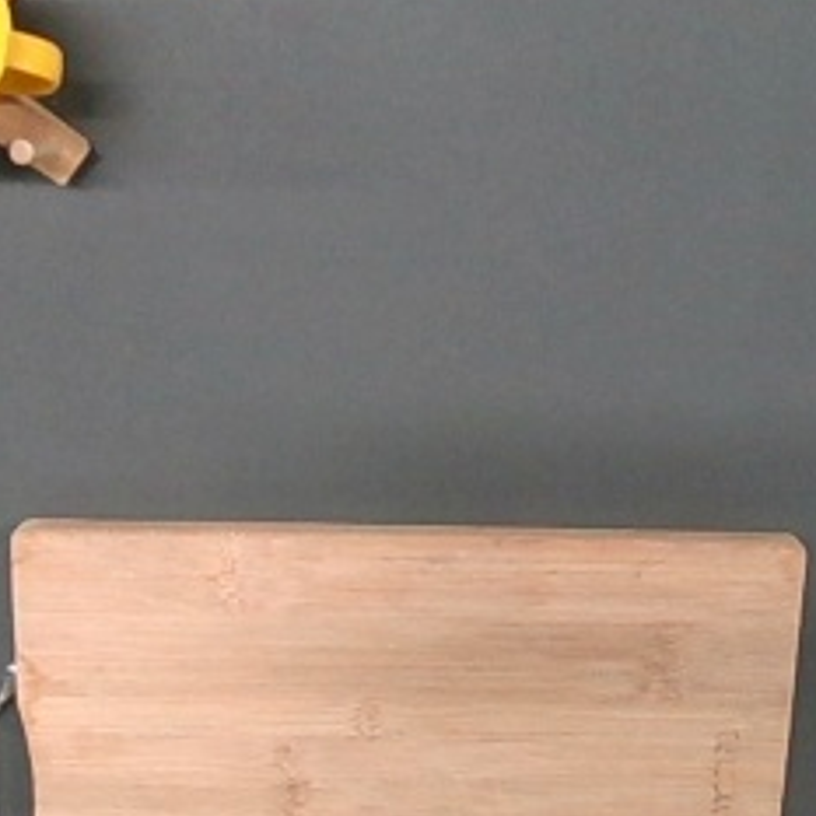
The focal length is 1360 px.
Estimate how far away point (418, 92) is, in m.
0.54
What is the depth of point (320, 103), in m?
0.54
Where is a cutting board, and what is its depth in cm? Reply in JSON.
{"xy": [358, 772], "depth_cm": 58.8}
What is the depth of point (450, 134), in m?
0.54
